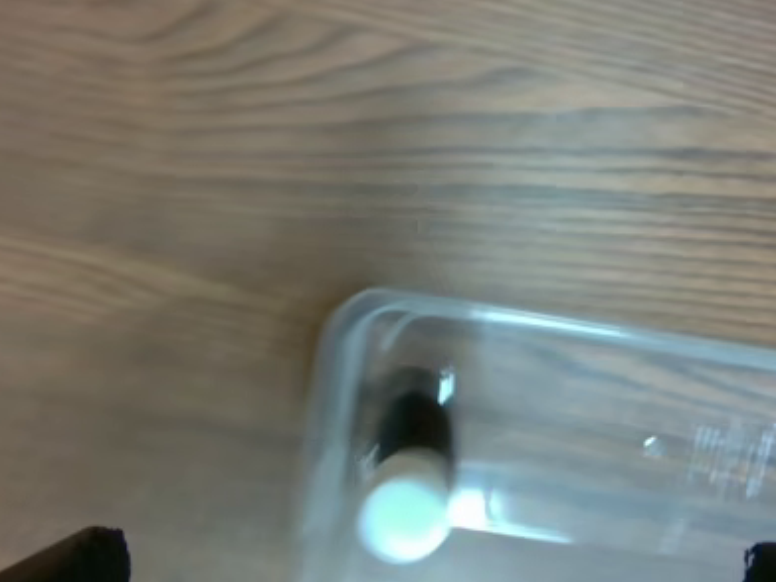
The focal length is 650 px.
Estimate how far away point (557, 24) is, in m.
0.29
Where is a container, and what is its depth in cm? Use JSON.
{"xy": [660, 448], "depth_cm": 32.5}
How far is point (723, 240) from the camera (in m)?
0.31
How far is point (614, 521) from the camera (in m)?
0.33
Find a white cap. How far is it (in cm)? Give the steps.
Location: (404, 525)
Edges: (361, 506), (448, 506)
Size in pixels = 448 − 361 = 87 px
Physical size ≈ 2.9 cm
Depth = focal length × physical size / size in pixels = 650 × 2.9 / 87 = 21.7 cm
